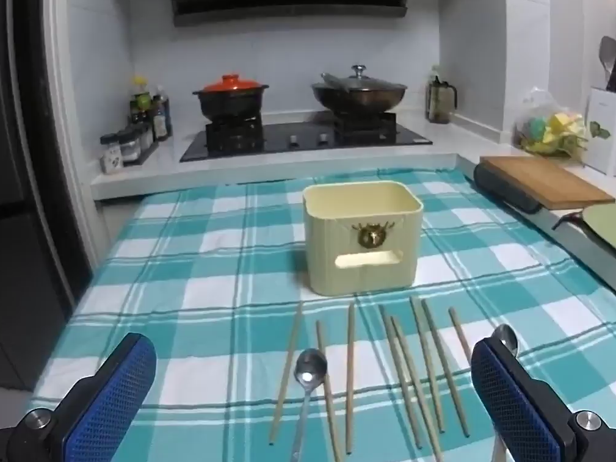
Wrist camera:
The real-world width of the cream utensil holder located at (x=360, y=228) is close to 16 cm.
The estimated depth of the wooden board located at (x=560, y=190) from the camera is 68 cm.
